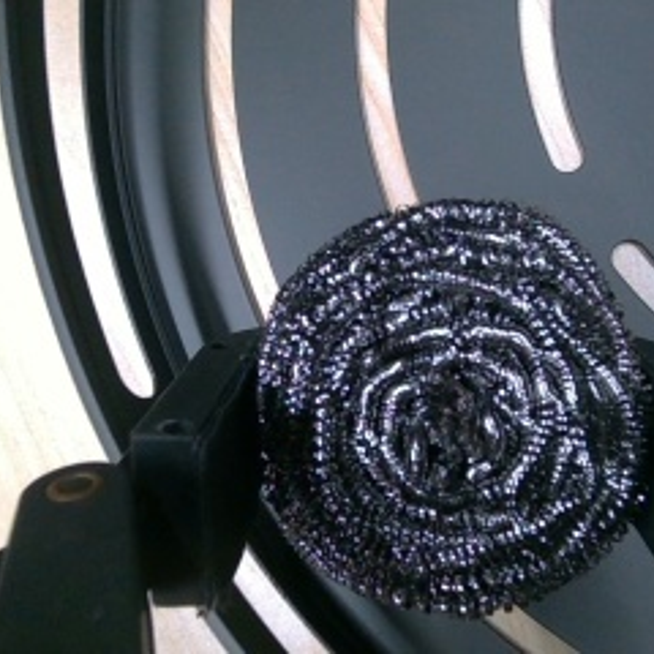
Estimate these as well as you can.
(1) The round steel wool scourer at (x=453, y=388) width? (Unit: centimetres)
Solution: 4.4 cm
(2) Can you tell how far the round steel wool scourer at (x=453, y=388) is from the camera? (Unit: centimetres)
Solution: 6.5 cm
